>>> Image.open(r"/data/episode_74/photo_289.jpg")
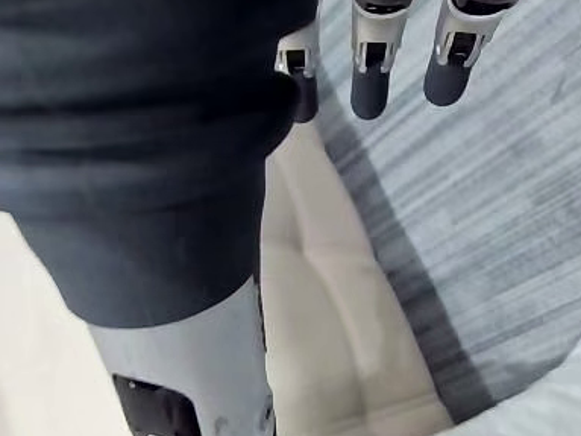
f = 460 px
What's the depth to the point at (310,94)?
6.3 inches

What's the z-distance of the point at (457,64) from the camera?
6.3 inches

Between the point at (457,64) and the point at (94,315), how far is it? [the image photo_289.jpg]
5.8 inches

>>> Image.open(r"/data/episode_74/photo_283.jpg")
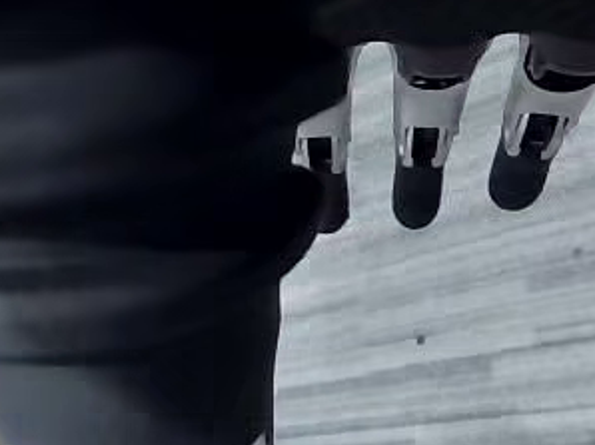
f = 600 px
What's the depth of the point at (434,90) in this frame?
6.0 inches

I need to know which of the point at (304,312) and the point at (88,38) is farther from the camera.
the point at (304,312)

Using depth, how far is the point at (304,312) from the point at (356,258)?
3.6 inches

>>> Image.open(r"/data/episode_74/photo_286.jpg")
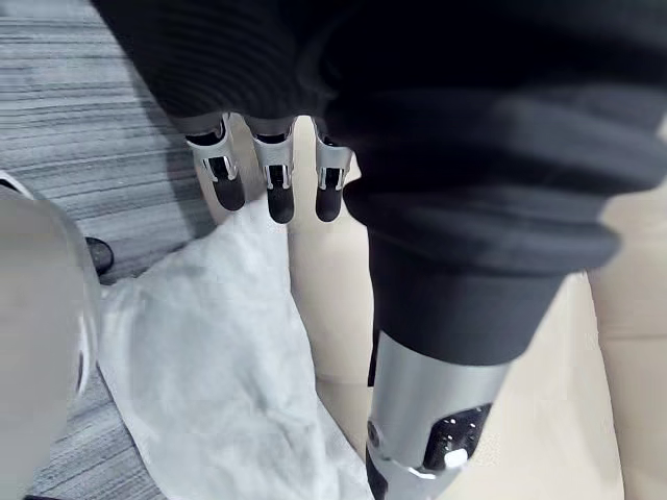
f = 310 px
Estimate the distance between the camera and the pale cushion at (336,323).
12.6 inches

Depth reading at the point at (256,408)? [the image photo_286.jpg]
12.9 inches

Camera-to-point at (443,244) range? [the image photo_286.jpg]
2.1 inches

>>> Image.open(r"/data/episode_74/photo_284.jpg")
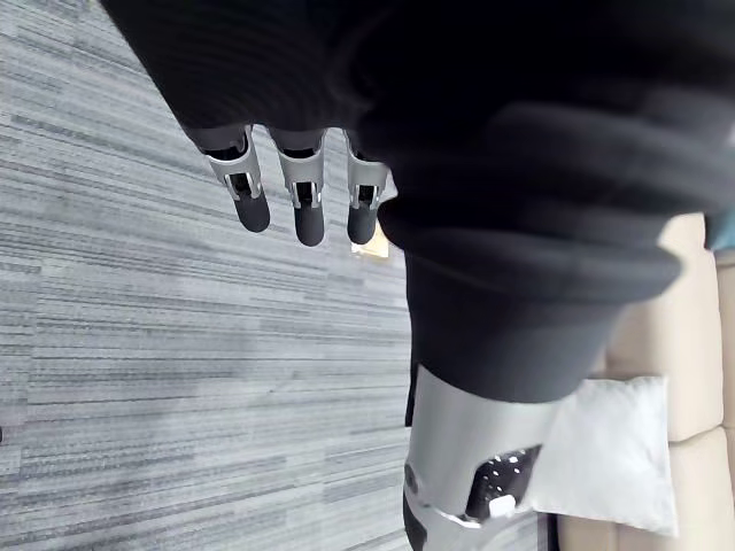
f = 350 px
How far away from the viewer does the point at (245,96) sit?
2.8 inches

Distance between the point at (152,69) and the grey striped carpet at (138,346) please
21.7 inches

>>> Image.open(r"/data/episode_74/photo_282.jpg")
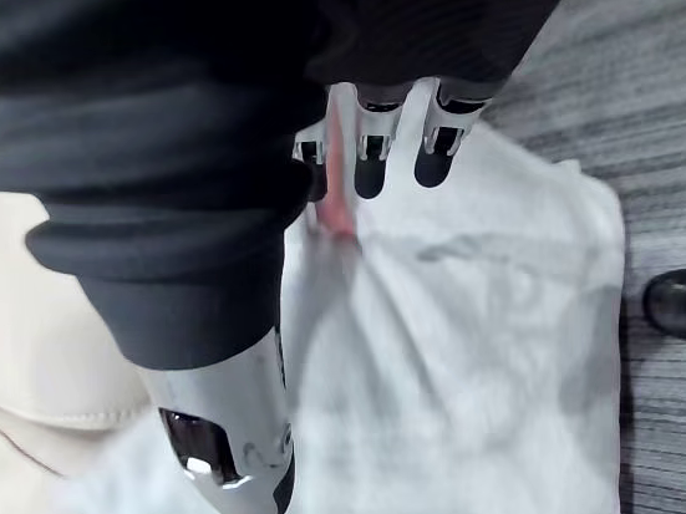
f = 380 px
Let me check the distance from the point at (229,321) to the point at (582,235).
14.9 inches

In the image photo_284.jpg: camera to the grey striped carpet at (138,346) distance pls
19.9 inches

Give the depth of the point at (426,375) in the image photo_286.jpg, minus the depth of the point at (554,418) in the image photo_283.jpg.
-18.1 inches

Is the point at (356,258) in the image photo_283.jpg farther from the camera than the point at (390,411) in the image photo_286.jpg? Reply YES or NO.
YES

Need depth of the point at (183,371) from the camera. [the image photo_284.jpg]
21.1 inches

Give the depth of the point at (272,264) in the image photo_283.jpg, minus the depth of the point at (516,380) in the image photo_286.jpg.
-12.5 inches

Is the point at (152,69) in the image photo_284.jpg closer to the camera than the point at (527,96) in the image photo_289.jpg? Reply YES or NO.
YES

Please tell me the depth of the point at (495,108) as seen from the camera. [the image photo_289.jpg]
23.6 inches

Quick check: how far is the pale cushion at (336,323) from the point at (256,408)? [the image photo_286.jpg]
4.8 inches

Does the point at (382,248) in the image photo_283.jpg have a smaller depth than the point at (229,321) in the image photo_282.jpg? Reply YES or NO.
NO

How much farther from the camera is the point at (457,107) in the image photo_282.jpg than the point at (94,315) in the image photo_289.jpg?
3.0 inches

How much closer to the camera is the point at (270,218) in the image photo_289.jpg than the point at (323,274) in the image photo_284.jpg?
5.7 inches

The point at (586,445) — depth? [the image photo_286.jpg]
18.7 inches

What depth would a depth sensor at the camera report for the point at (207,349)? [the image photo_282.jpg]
2.4 inches

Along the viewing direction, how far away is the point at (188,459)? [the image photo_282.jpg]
2.6 inches

